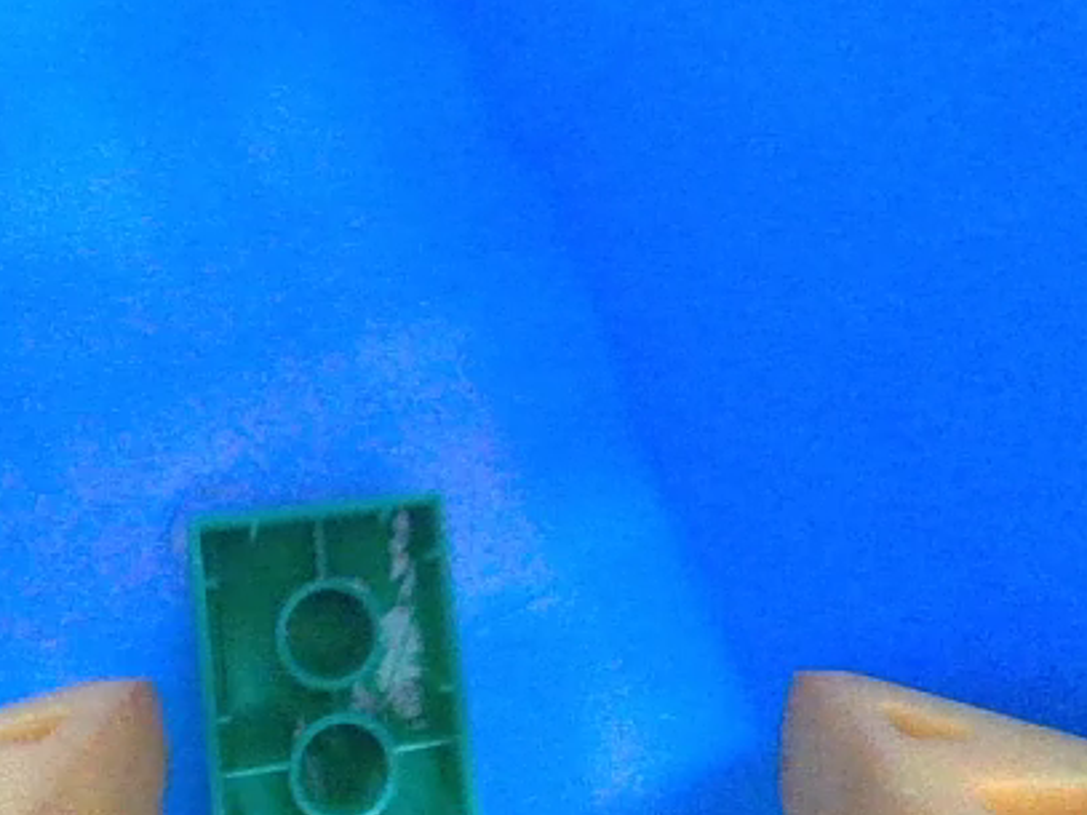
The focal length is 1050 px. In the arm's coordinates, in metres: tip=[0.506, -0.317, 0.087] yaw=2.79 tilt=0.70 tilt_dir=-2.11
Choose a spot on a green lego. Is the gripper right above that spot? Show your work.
Green lego: at (340, 770)
Where the gripper would land: (420, 697)
Gap right in the picture ≈ -0.010 m
Gap up in the picture ≈ -0.009 m
Picture right, in the arm's axes = (cos(yaw), sin(yaw)) = (cos(2.79), sin(2.79)) = (-0.939, 0.344)
Picture up, in the arm's axes = (-sin(yaw), cos(yaw)) = (-0.344, -0.939)
Move = gap right × picture right + gap up × picture up = -0.010 × (-0.939, 0.344) + (-0.009) × (-0.344, -0.939) = (0.012, 0.005) m
Target = tip + move = (0.506, -0.317) + (0.012, 0.005) = (0.518, -0.312) m
Distance to move = √(0.012² + 0.005²) = 0.013 m
Lined up (within 0.02 m)? 0.013 < 0.02, so yes
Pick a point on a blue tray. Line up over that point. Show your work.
Blue tray: at (789, 233)
Where the gripper would land: (420, 697)
Gap right in the picture ≈ 0.032 m
Gap up in the picture ≈ 0.047 m
Picture right, in the arm's axes = (cos(yaw), sin(yaw)) = (cos(2.79), sin(2.79)) = (-0.939, 0.344)
Picture up, in the arm's axes = (-sin(yaw), cos(yaw)) = (-0.344, -0.939)
Move = gap right × picture right + gap up × picture up = 0.032 × (-0.939, 0.344) + 0.047 × (-0.344, -0.939) = (-0.046, -0.033) m
Target = tip + move = (0.506, -0.317) + (-0.046, -0.033) = (0.460, -0.350) m
Distance to move = √((-0.046)² + (-0.033)²) = 0.057 m
Already lined up (within 0.02 m)? 0.057 ≥ 0.02, so no
